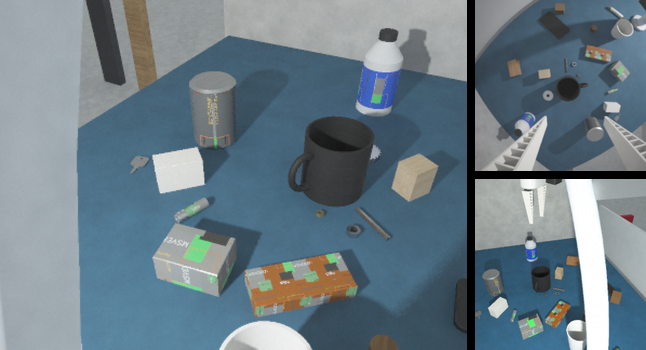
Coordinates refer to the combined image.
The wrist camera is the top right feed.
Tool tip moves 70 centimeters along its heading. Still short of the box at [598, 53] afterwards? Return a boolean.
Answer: False
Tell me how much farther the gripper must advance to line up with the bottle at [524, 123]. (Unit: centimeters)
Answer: 25 centimeters.
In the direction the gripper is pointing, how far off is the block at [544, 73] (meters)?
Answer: 0.30 meters.
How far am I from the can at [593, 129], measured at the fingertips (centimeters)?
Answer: 31 centimeters.
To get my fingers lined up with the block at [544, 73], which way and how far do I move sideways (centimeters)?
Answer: Left 11 centimeters.
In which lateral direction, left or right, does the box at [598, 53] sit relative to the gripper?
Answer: Right.
